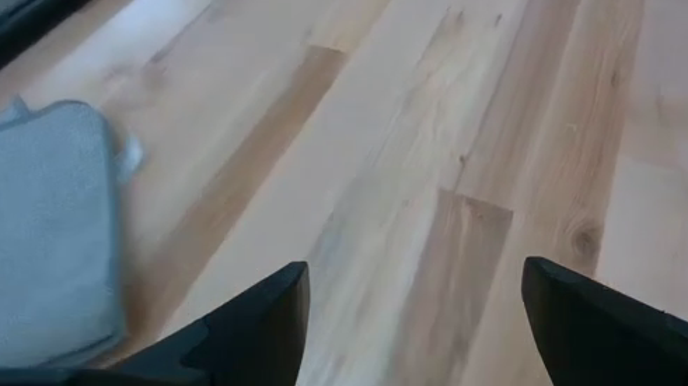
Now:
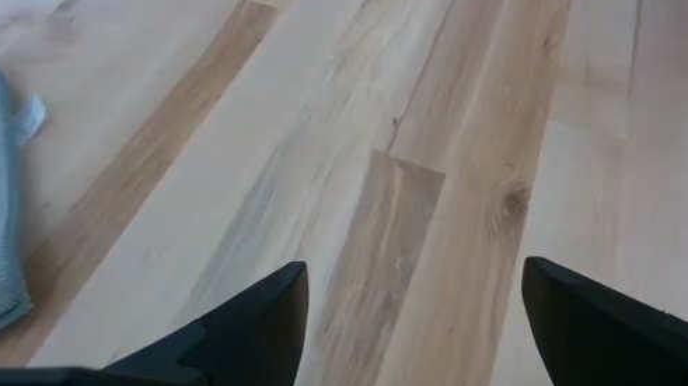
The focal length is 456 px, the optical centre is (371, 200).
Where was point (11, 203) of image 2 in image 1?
[112, 238]
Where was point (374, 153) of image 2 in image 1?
[442, 191]
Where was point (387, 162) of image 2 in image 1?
[454, 200]
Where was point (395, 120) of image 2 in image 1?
[462, 159]
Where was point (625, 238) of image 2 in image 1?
out of view
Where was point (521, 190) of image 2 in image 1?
[593, 229]
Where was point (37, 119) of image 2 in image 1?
[134, 160]
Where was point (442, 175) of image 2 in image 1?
[510, 213]
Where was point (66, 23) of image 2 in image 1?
[158, 73]
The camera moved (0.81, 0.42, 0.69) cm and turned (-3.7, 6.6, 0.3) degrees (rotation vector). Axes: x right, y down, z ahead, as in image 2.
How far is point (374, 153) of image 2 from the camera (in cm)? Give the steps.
Match in image 1: (442, 191)
Lens distortion: small
Without the rotation = (442, 191) rotated by (3.7, -6.6, -0.3) degrees = (389, 161)
Disparity in x = 389 - 374 = 15 px
Pixels from centre = 389 - 371 = 18 px
Depth = (focal length × move right - pixels from centre × move ahead) / disparity = (456 × 0.81 - 18 × 0.69) / 15 = (369.36 - 12.42) / 15 = 356.94 / 15 = 23.8 cm
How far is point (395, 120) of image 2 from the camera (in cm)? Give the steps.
Match in image 1: (462, 159)
Lens distortion: small
Without the rotation = (462, 159) rotated by (3.7, -6.6, -0.3) degrees = (409, 130)
Disparity in x = 409 - 395 = 14 px
Pixels from centre = 409 - 371 = 38 px
Depth = (focal length × move right - pixels from centre × move ahead) / disparity = (456 × 0.81 - 38 × 0.69) / 14 = (369.36 - 26.22) / 14 = 343.14 / 14 = 24.5 cm
